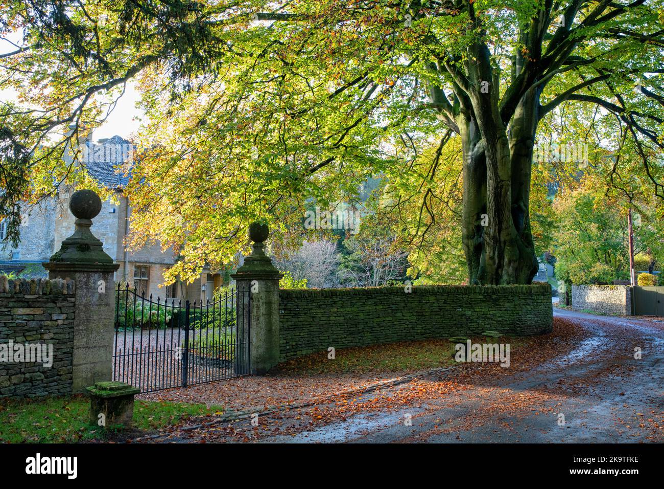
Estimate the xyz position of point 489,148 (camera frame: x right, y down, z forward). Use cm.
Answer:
(520, -316, 1577)

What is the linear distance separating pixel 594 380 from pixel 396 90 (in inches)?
386

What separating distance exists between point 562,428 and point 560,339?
1125 cm

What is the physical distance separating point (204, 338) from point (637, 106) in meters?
17.5

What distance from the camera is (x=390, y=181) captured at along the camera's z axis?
17906 mm

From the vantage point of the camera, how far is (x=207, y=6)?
1093 cm

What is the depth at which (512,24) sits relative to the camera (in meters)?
13.8

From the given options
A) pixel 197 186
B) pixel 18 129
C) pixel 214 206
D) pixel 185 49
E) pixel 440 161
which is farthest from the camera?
pixel 440 161

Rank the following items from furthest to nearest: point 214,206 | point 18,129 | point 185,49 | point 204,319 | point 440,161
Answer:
1. point 440,161
2. point 204,319
3. point 214,206
4. point 18,129
5. point 185,49

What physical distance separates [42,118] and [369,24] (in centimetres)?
799

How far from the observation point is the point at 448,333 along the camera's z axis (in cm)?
1592

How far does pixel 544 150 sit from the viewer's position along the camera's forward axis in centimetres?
2291

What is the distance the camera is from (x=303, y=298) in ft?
40.5

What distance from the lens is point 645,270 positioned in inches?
1660

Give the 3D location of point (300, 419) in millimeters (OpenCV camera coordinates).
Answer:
(-465, 2589, 7062)

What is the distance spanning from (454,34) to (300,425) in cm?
896

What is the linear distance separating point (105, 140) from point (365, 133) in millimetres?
27121

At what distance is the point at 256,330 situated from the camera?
35.8 ft

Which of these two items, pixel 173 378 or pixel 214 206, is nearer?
pixel 173 378

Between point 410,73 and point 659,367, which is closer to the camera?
point 659,367

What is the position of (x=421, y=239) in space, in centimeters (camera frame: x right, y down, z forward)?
(425, -23, 2262)

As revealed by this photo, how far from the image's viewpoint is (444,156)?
965 inches
